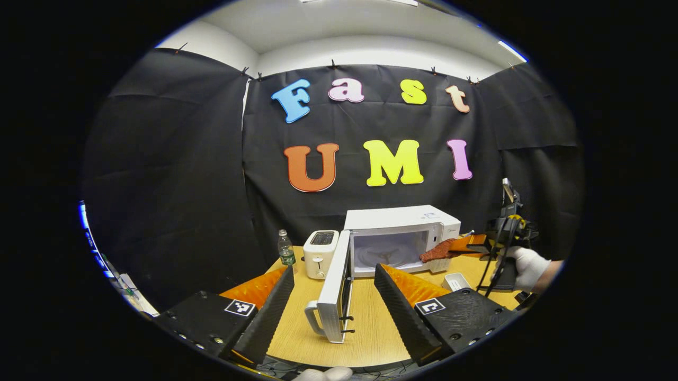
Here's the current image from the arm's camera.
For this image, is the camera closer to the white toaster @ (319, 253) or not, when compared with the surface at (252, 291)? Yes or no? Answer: No.
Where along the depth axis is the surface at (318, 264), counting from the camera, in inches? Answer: 21.1
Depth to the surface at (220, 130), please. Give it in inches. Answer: 26.5
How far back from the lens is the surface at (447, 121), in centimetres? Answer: 84.5
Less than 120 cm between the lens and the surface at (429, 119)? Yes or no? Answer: Yes.
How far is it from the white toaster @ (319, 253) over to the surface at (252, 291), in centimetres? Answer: 46.6
